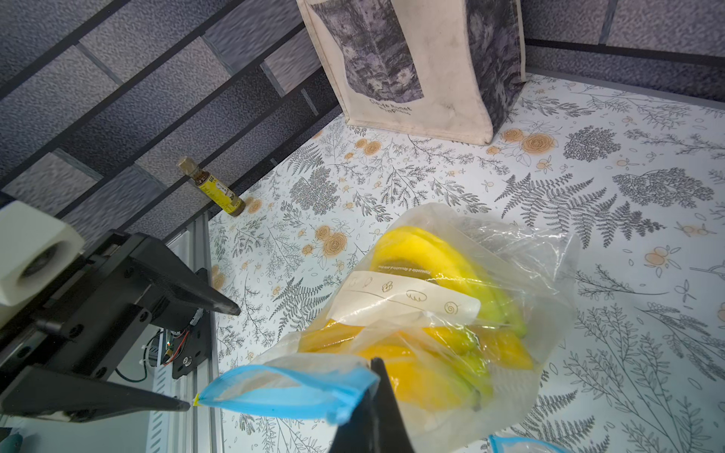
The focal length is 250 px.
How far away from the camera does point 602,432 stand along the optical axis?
20.7cm

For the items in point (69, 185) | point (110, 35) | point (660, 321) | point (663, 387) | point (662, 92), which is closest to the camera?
point (663, 387)

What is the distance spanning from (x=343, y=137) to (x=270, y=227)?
261 mm

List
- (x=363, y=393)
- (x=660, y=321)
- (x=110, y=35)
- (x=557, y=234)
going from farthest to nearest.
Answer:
1. (x=110, y=35)
2. (x=557, y=234)
3. (x=660, y=321)
4. (x=363, y=393)

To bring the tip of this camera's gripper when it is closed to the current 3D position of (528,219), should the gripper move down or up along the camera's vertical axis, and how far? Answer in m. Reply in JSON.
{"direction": "up", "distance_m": 0.062}

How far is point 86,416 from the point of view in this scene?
0.151 m

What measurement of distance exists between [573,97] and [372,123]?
0.353 m

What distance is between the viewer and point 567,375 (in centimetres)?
23.3

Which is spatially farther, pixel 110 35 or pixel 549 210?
pixel 110 35

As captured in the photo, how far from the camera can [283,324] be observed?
39.2 centimetres

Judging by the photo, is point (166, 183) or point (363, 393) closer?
point (363, 393)

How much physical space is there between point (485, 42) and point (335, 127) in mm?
390

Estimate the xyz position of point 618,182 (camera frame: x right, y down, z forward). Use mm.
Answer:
(305, -52, 307)

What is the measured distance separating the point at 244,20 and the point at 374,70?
0.350m

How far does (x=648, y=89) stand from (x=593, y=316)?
0.341 metres

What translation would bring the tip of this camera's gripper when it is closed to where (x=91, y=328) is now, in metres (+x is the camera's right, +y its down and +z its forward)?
(-0.170, 0.007, 0.061)

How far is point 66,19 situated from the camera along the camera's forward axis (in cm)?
43.0

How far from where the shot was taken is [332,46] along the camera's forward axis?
0.464 m

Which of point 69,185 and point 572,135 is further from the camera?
point 69,185

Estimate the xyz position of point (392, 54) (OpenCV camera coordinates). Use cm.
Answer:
(3.9, -23.4, 36.7)

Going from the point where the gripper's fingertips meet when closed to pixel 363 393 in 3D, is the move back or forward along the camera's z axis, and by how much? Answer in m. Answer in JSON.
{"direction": "back", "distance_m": 0.021}

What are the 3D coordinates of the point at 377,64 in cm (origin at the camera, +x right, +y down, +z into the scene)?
(1.8, -23.4, 38.9)

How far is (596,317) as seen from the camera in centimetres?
24.7

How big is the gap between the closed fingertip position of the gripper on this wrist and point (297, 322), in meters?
0.316

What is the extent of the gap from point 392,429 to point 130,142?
749 millimetres

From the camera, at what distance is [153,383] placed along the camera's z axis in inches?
17.09

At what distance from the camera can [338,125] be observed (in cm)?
66.0
